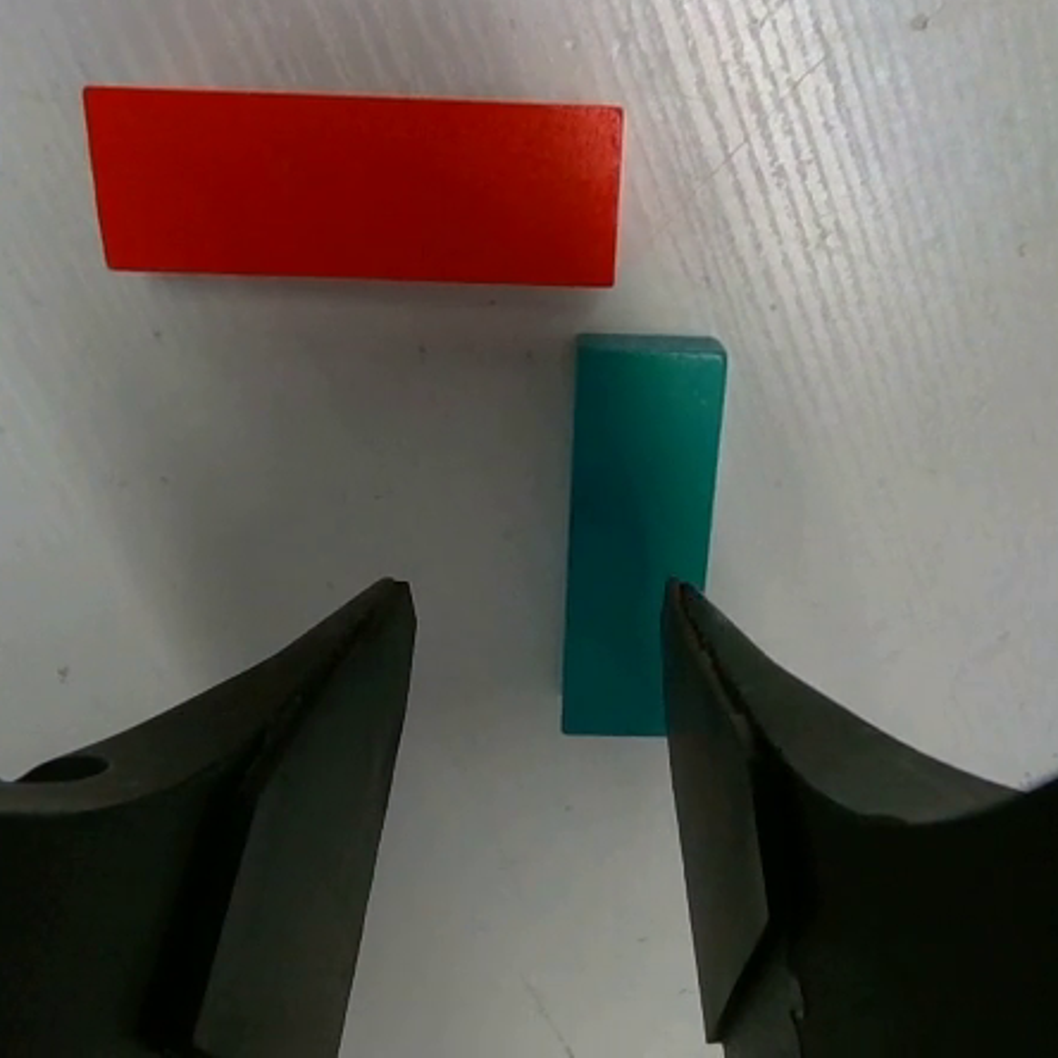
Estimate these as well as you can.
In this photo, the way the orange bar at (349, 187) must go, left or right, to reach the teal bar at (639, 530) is right.
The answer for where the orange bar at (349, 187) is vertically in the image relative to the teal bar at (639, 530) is up.
